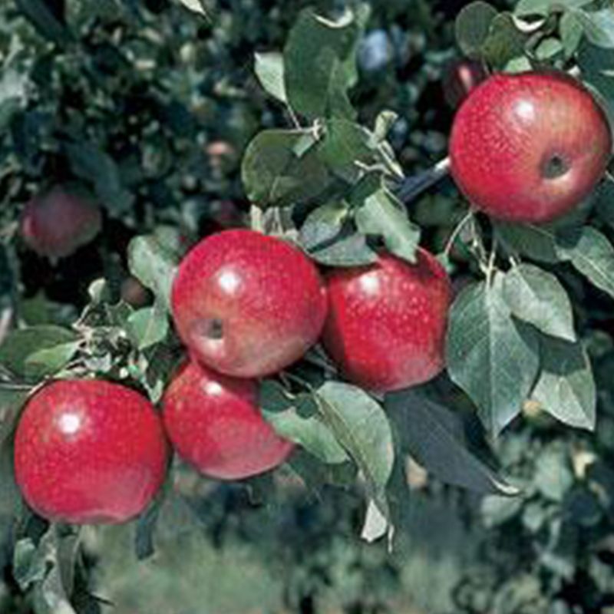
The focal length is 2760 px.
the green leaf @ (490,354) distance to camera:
1.4 m.
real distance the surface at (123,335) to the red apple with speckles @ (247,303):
0.1 m.
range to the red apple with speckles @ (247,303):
1.4 m.
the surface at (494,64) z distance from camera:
1.4 m.
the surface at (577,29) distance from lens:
1.4 m.
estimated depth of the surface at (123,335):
1.4 m.
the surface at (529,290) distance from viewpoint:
1.4 m.
